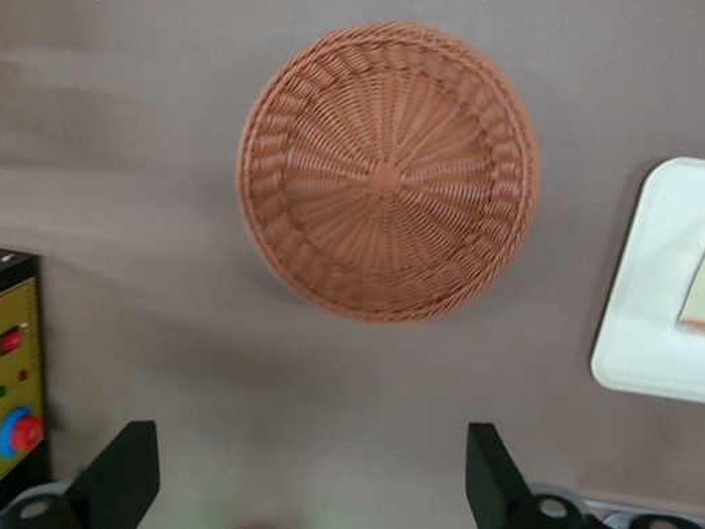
- Less than 40 cm from the camera: is that where the black control box seen at (8, 391) is?
a: Yes b: No
- b
- Less than 26 cm from the camera: is that where the spot at (230, 356) is?
a: Yes b: No
- b
- Less than 29 cm from the camera: is that where the spot at (640, 200) is?
a: Yes b: No
- b
- Less than 11 cm from the camera: is that where the spot at (471, 498) is?
a: No b: Yes
- a
- Less than 90 cm from the camera: is that where the spot at (471, 319) is?
a: Yes b: No
- a
